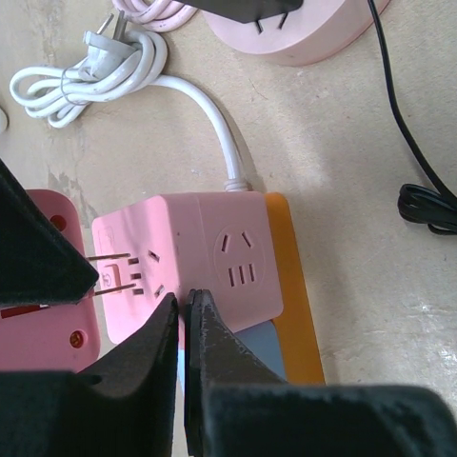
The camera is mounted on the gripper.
Does the end effector need a leftward or rightward shift to align with the pink socket block @ (x=30, y=337)?
Left.
